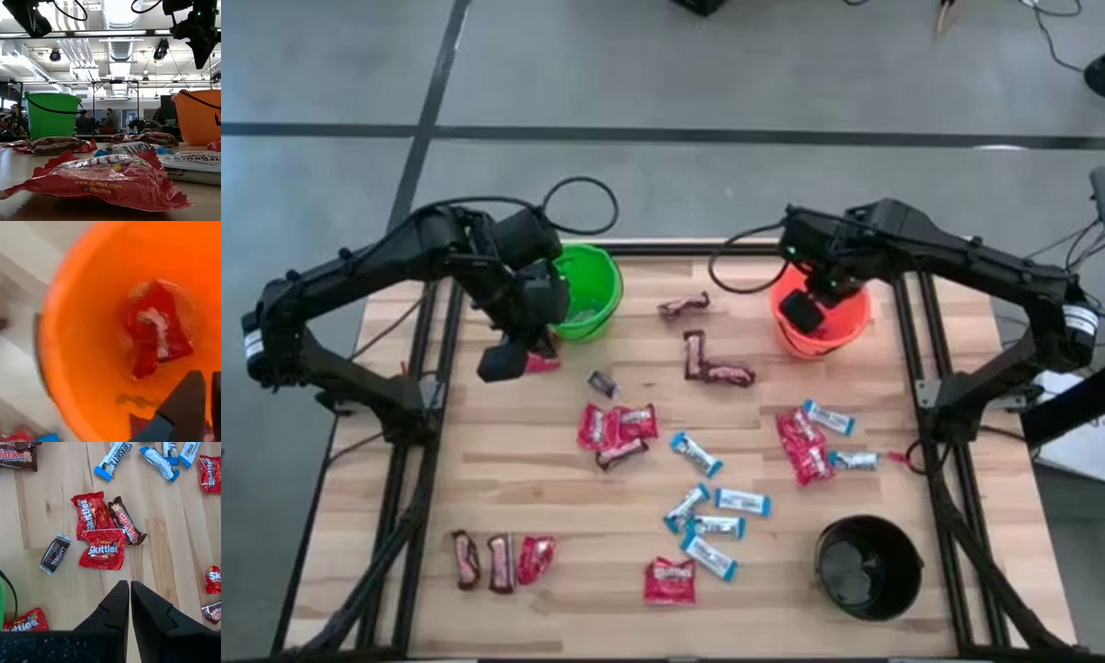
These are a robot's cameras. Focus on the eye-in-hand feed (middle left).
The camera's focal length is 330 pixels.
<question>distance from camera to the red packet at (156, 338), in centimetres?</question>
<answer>28.6 centimetres</answer>
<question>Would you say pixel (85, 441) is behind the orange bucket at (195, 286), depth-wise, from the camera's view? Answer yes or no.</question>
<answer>No</answer>
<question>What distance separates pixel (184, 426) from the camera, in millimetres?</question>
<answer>67 millimetres</answer>
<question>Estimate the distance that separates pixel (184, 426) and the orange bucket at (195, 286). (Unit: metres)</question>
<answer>0.224 metres</answer>
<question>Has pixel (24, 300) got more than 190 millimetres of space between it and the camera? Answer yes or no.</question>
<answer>Yes</answer>
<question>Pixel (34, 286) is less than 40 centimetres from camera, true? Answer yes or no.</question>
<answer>Yes</answer>
